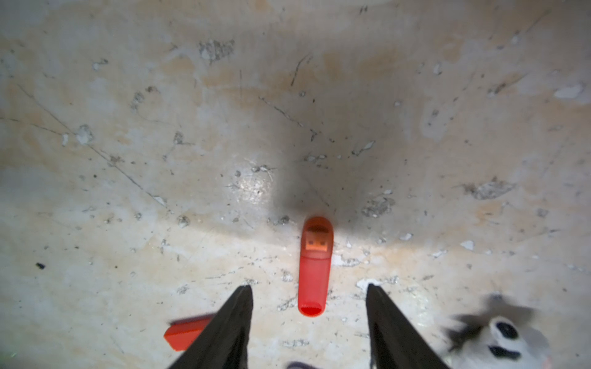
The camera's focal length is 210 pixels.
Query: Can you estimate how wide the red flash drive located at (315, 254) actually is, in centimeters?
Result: I'd say 1.6 cm.
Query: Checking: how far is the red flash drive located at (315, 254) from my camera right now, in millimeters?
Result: Somewhere near 109 mm.
